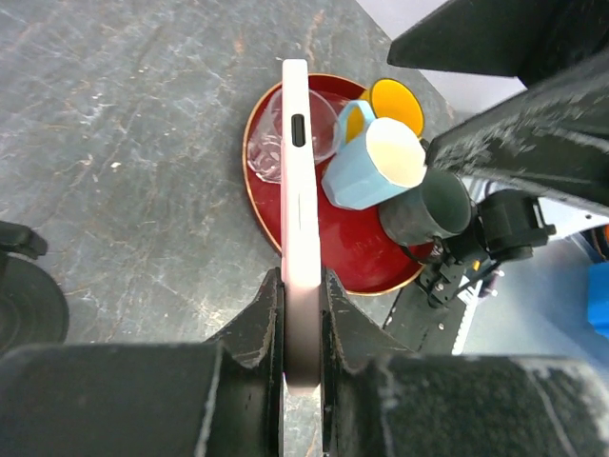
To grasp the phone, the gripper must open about 1.3 cm.
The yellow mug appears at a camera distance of 47.8 cm.
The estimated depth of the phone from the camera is 12.8 cm.
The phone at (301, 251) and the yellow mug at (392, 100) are 40.5 cm apart.
